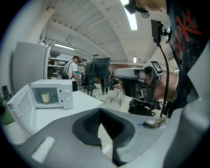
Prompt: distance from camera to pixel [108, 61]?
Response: Its depth is about 145.8 cm.

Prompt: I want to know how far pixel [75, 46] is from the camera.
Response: That's 269.9 cm.

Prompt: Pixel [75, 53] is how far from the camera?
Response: Roughly 329.6 cm.

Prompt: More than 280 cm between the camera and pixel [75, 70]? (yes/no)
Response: No.

